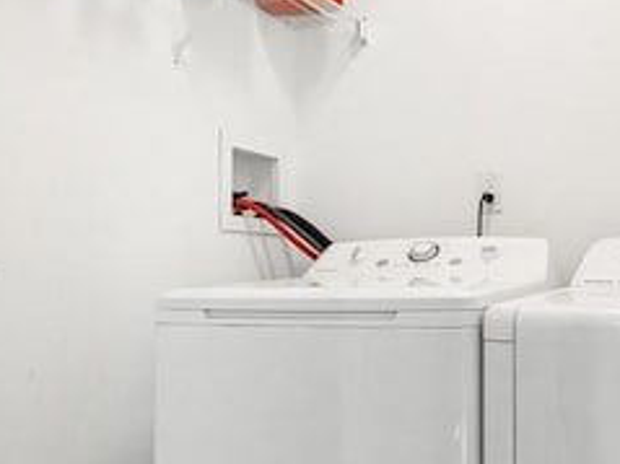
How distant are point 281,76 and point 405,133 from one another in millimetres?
388

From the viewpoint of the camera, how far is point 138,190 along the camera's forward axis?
5.43 ft

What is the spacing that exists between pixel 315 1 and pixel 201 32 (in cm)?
32

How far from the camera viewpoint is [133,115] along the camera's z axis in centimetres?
165

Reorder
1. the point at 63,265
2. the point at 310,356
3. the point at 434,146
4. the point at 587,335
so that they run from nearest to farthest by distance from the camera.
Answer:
the point at 587,335
the point at 310,356
the point at 63,265
the point at 434,146

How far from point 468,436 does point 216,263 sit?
3.12 ft

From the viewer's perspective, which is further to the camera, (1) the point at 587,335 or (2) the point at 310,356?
(2) the point at 310,356

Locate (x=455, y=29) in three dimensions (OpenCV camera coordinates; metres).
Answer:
(0.41, -0.56, 1.96)

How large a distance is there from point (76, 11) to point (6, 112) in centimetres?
26

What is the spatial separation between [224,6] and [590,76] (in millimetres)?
937

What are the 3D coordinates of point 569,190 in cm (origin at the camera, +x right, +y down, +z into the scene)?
(68, -11, 177)

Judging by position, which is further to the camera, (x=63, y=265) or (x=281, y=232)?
(x=281, y=232)

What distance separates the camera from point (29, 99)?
144 centimetres

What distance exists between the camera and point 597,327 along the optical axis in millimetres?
974

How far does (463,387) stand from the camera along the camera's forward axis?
42.2 inches

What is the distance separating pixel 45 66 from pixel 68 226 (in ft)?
0.95

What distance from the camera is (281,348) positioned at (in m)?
1.23

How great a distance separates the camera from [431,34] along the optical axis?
1998mm

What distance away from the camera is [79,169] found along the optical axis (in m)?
1.53

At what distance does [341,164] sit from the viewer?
213cm

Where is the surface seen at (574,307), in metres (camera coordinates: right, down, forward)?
(0.42, 0.12, 1.05)

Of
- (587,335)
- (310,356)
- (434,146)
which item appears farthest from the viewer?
(434,146)
